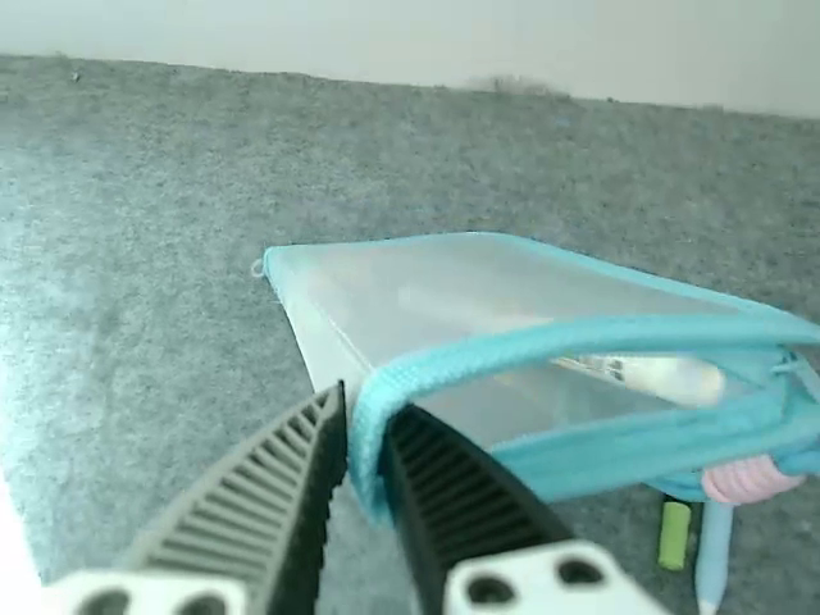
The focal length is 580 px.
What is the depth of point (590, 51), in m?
0.399
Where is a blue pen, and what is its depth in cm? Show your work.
Pixel: (715, 531)
Edges: (698, 556), (728, 559)
Span in pixels = √((728 − 698)² + (559 − 556)²) = 30 px
Physical span ≈ 1.1 cm
Distance from the camera = focal length × physical span / span in pixels = 580 × 1.1 / 30 = 21.3 cm
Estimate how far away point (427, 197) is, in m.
0.355
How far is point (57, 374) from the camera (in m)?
0.269
